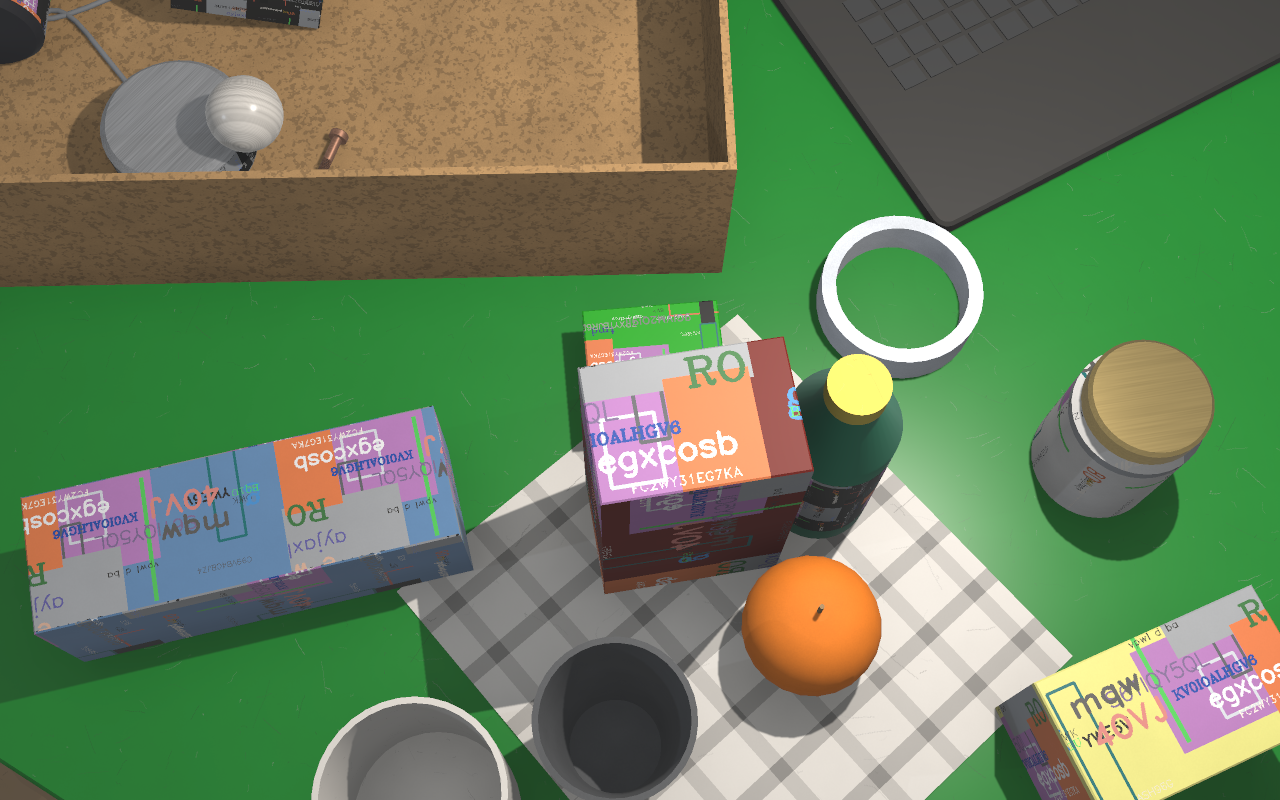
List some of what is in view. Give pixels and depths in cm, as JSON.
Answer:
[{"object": "ball", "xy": [244, 113], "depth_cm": 79.4}, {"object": "bottle", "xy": [846, 441], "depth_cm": 67.2}]

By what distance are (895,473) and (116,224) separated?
0.447 metres

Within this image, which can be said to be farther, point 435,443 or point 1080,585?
point 1080,585

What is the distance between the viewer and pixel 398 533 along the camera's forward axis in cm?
71.5

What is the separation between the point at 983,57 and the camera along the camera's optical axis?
2.925ft

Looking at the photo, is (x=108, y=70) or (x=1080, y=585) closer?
(x=1080, y=585)

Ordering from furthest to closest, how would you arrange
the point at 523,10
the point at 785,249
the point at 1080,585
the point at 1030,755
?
1. the point at 523,10
2. the point at 785,249
3. the point at 1080,585
4. the point at 1030,755

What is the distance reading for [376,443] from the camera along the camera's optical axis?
73.2cm

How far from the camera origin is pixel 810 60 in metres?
0.903

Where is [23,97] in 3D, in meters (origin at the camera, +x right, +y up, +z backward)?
(-0.378, 0.186, -0.883)

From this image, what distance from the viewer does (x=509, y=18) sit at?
908mm

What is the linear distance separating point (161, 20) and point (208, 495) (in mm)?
350

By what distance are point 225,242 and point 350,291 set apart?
7.9 centimetres

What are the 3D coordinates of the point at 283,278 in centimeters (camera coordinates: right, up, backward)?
(-20.8, 7.1, -84.0)

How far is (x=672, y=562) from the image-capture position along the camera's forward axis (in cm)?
73.8

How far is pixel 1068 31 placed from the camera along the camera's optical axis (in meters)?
0.899

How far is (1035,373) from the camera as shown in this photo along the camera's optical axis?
82.9cm

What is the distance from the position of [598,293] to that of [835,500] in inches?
8.09
